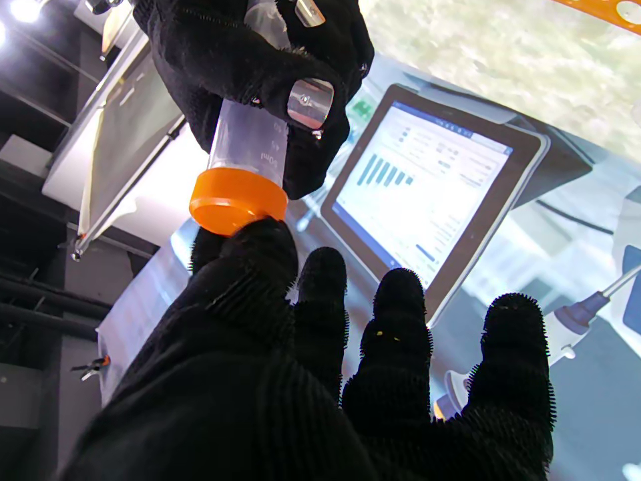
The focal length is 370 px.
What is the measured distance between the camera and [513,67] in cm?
46.8

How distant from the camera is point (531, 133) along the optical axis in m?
0.676

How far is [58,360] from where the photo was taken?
1.973 metres

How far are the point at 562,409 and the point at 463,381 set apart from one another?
0.399 feet

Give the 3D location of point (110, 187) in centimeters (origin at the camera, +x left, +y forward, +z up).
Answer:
(87.1, 143.9, 22.0)

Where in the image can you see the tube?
[238, 200]

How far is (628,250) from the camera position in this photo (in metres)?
0.527

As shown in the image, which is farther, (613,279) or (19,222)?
(19,222)

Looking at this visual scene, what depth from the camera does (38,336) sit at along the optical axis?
2.219 m

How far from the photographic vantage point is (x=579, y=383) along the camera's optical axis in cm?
49.4

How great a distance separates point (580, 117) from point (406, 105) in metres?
0.472

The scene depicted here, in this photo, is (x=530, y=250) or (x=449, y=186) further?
(x=449, y=186)

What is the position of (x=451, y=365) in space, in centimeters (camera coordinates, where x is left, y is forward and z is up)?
(-20.2, 58.5, -19.4)

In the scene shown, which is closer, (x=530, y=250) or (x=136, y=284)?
(x=530, y=250)

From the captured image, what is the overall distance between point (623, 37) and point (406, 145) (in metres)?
0.528

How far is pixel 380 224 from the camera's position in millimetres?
778

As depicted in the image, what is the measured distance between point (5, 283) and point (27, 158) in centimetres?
136.4

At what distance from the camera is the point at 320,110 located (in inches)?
5.16
